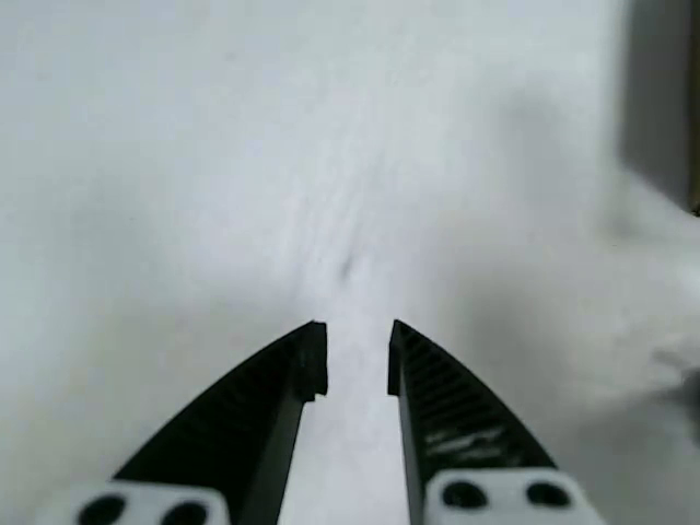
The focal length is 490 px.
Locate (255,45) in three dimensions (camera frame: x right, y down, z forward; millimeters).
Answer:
(-50, -115, 261)

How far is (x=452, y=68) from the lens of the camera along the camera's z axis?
0.25 metres

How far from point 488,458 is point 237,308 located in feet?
0.42

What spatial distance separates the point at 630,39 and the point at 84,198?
0.28m

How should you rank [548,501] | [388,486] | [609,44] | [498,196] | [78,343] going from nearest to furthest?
[548,501] → [388,486] → [78,343] → [498,196] → [609,44]

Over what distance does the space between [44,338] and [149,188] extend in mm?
75

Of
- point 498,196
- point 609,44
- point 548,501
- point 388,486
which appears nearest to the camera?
point 548,501

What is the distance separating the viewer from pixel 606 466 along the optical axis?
0.16 m

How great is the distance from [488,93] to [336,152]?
8.1 cm

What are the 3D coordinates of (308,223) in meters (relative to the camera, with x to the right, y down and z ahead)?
(-0.018, -0.017, 0.209)

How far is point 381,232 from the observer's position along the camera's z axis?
0.21 m

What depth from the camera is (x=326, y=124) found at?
235 millimetres

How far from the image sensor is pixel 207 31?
268mm

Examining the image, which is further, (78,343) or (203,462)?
(78,343)

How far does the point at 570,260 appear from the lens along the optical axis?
19.7 cm

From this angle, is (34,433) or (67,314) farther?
(67,314)

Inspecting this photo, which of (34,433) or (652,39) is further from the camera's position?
(652,39)

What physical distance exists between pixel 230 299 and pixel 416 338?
3.59 inches

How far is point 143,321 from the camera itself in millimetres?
191

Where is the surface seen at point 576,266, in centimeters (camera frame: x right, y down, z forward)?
(8.9, 0.1, 19.5)

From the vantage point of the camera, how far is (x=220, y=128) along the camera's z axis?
0.772 ft

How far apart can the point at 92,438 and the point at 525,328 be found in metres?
0.16

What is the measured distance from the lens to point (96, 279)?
7.88 inches
